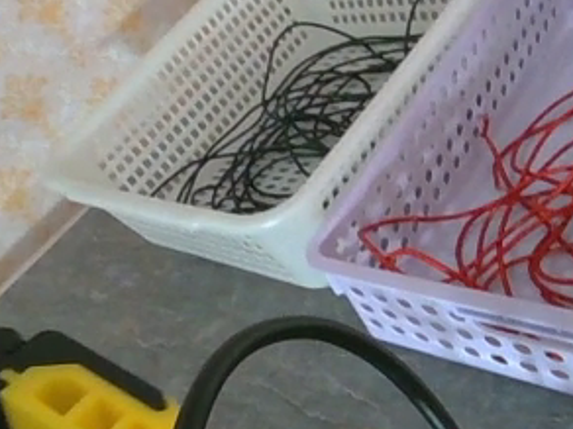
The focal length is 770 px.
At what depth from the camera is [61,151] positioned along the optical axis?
584 millimetres

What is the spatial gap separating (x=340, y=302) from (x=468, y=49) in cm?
18.0

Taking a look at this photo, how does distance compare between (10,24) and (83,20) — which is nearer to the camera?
(10,24)

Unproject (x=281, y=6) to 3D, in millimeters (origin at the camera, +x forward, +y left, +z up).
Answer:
(722, 7, 191)

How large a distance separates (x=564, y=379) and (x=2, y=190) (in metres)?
0.557

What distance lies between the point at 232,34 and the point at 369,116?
277 millimetres

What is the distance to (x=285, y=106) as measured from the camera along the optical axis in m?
0.675

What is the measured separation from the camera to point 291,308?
20.22 inches

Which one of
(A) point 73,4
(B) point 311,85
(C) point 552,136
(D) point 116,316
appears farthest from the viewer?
(A) point 73,4

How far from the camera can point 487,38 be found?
20.78 inches

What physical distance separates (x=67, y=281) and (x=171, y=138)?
5.99 inches

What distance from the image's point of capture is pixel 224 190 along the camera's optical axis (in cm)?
62.0

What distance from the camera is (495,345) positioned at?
0.388 meters

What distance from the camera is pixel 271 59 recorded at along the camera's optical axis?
711 millimetres

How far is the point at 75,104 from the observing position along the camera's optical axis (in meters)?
0.774

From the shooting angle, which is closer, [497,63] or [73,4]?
[497,63]

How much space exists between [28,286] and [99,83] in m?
0.239

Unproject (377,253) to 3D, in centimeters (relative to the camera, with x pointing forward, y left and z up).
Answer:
(45.2, -5.1, -2.3)

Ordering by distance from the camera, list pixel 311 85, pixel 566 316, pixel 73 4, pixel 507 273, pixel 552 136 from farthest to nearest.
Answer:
1. pixel 73 4
2. pixel 311 85
3. pixel 552 136
4. pixel 507 273
5. pixel 566 316

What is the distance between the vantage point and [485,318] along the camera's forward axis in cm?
35.6

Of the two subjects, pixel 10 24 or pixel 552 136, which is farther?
pixel 10 24

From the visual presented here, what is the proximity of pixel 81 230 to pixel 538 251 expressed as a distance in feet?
1.334

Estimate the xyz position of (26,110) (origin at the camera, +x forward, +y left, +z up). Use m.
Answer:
(0.737, 0.257, 0.103)
